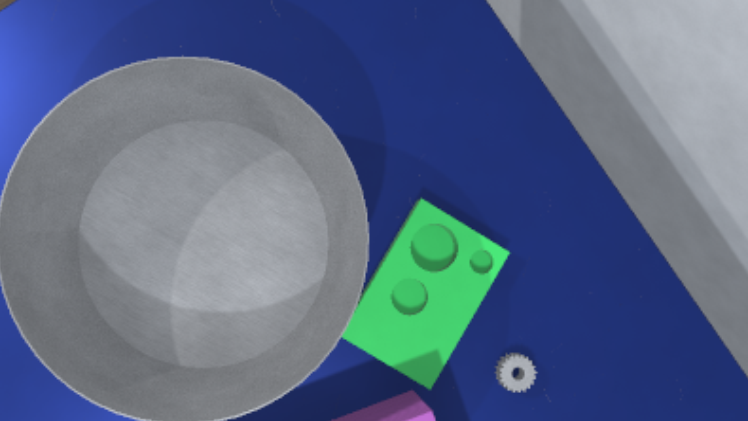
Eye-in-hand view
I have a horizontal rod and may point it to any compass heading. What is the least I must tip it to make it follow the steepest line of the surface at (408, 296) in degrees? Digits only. 0
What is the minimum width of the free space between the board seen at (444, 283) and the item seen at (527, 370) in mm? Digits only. 40
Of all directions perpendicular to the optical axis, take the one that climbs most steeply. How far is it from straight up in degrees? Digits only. 82
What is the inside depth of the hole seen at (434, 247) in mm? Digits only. 14
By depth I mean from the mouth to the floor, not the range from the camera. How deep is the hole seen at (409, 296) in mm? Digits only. 9
